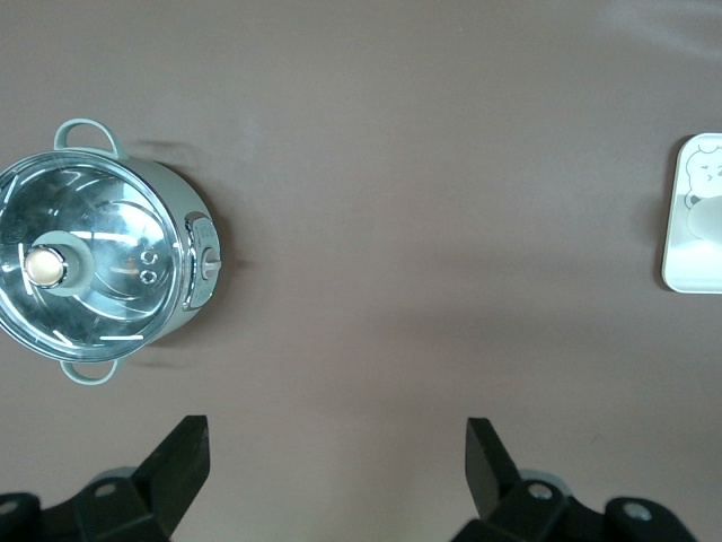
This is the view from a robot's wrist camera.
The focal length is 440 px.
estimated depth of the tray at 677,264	621 mm
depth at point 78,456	671 mm
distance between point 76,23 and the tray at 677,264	890 mm
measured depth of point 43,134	596 mm
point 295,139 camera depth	599 mm
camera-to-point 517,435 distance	666 mm
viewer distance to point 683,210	613 mm
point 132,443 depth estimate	667 mm
